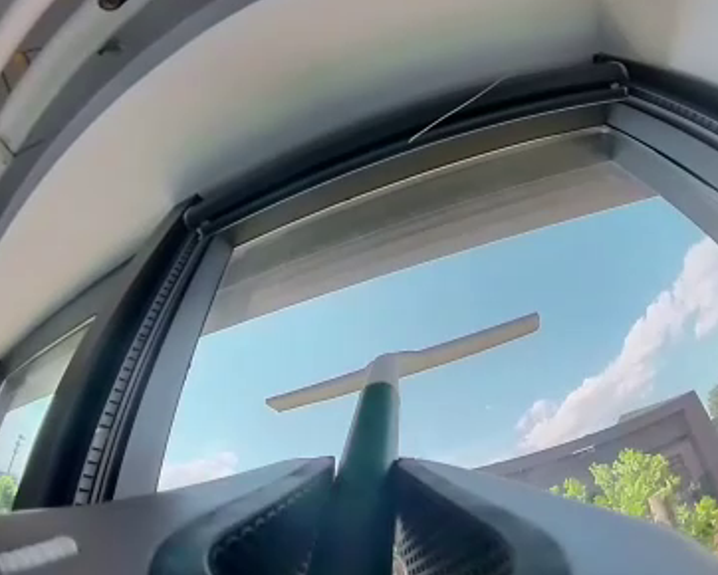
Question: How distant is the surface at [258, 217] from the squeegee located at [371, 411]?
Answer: Roughly 0.47 m in a straight line.

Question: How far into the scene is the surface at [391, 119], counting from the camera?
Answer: It's about 0.45 m away.

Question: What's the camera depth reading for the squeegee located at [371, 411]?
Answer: Close to 0.12 m.

